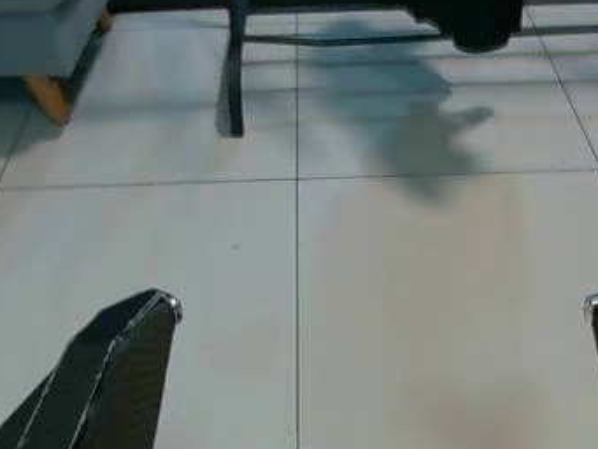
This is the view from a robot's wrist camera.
Of the pair the spot at pixel (400,442) and the spot at pixel (281,274), the one farther out is the spot at pixel (281,274).
In terms of distance to the camera, between the spot at pixel (351,434) and the spot at pixel (41,144) the larger belongs to the spot at pixel (41,144).
The camera is separated from the spot at pixel (290,218) by 1238 mm.
A straight line from the spot at pixel (351,434) to the spot at pixel (109,356) would be 914 mm long.
The spot at pixel (335,404) sits 988 mm from the camera.
Looking through the camera, the spot at pixel (109,356) is about 86 mm away.
